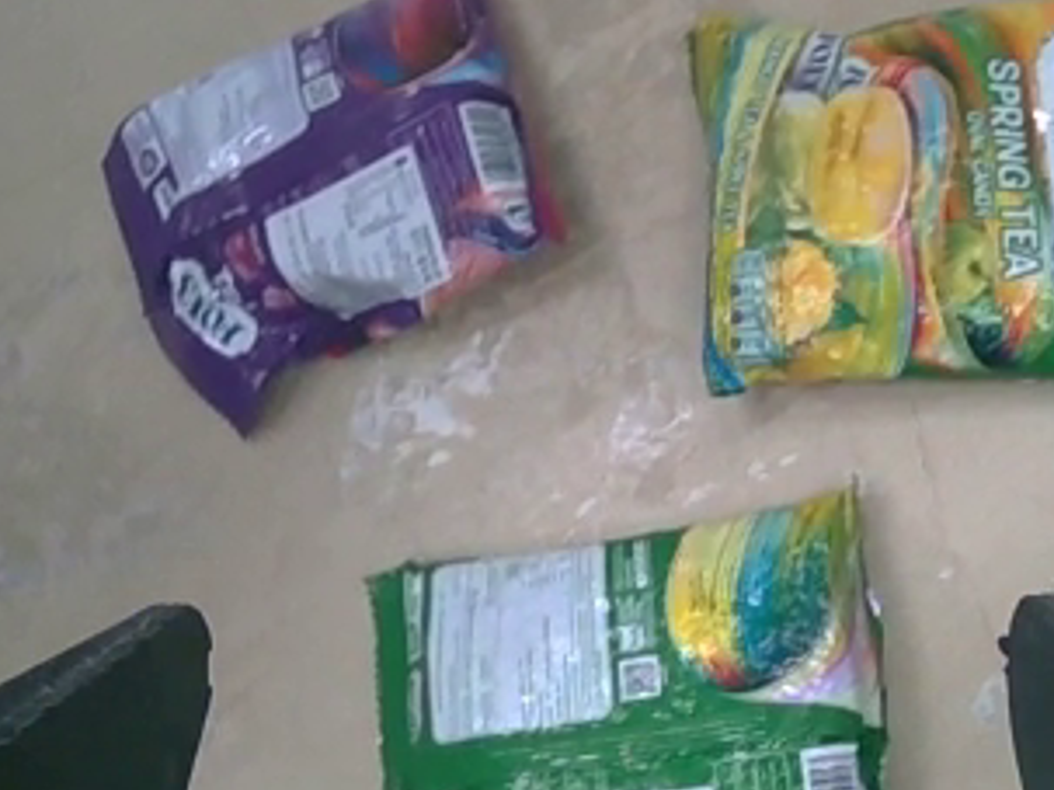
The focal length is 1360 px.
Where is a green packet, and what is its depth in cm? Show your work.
Position in the image: (634, 725)
Opposite edges: (383, 783), (880, 720)
Apparent size = sqrt((880 - 383)**2 + (783 - 720)**2) = 501 px
True size ~ 15.4 cm
Distance from the camera = focal length * true size / apparent size = 1360 * 15.4 / 501 = 41.8 cm
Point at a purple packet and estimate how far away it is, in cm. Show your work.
Position in the image: (318, 193)
Opposite edges: (141, 295), (517, 105)
Apparent size = sqrt((517 - 141)**2 + (295 - 105)**2) = 421 px
True size ~ 15.0 cm
Distance from the camera = focal length * true size / apparent size = 1360 * 15.0 / 421 = 48.5 cm
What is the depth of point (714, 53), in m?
0.446
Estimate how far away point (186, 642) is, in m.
0.141
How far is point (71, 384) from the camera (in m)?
0.495
